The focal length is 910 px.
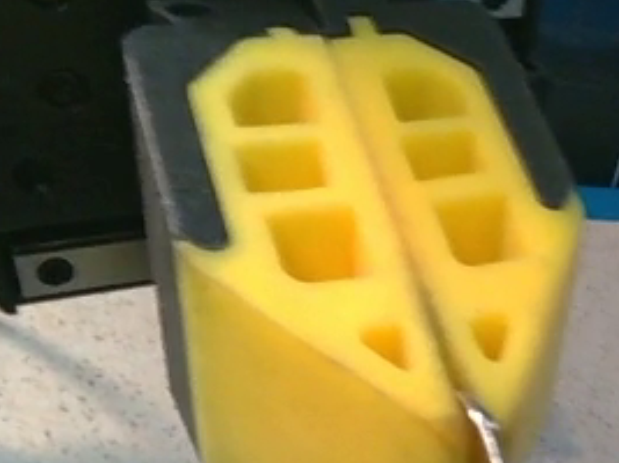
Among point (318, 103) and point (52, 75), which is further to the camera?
point (52, 75)

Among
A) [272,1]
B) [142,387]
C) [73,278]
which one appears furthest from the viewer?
[142,387]

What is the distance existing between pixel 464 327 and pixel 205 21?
5.8 cm

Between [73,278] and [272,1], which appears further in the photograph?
[73,278]

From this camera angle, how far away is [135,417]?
18.85 inches

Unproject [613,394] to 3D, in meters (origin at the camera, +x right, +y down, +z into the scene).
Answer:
(0.185, 0.100, 0.530)

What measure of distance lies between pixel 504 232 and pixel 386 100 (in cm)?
2.3

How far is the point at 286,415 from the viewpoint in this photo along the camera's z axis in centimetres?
10.2

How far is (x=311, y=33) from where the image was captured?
0.13 metres

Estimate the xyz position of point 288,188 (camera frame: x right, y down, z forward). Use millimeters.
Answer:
(-2, -5, 114)

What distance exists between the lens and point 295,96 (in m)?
0.12

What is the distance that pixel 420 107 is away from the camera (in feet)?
0.41

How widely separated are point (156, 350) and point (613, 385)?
27.3cm

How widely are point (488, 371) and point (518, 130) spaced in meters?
0.04

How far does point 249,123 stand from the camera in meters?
0.12

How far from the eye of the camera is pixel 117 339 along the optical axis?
53.2 centimetres

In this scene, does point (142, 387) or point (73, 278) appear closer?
point (73, 278)

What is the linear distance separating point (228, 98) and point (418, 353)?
1.66 inches

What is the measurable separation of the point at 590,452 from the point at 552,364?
16.41 inches

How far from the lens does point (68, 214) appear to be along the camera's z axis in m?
0.16

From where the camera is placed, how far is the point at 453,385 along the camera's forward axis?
94mm

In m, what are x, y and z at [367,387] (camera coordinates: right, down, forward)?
(0.006, 0.016, 0.093)

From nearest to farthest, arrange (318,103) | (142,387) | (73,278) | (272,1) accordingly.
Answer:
(318,103), (272,1), (73,278), (142,387)
